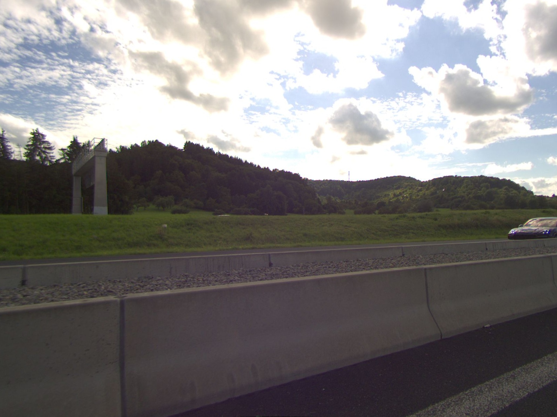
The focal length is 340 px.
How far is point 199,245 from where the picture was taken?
67.6ft

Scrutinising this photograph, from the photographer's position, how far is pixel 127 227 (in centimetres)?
2219

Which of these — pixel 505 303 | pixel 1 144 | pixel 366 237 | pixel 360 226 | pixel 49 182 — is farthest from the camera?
pixel 49 182

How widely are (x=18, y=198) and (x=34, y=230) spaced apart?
6932 cm

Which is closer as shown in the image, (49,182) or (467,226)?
(467,226)

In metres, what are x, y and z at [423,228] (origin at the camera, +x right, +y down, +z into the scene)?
(14.60, 1.97, 34.62)

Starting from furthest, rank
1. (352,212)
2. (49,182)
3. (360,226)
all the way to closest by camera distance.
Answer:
(49,182)
(352,212)
(360,226)

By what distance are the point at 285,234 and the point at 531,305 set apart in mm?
20740

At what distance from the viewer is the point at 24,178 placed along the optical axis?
6858 cm

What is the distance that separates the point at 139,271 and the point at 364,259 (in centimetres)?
378

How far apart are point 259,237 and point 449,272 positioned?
19972mm

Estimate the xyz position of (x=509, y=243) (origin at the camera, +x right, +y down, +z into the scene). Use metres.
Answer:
(7.03, 1.03, 10.46)

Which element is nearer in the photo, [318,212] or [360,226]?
[360,226]

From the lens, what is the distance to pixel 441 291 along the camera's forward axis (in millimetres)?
4448

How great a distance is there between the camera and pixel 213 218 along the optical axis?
1099 inches

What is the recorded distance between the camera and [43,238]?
59.8 ft

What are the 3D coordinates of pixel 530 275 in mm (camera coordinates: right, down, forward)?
(4205, 1068, 5730)

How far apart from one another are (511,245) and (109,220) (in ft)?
75.2

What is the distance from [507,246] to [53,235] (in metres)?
20.9

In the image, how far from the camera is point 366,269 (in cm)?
531

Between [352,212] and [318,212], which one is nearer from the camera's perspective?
[318,212]

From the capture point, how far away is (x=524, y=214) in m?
49.8

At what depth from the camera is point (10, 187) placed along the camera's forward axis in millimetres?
66894
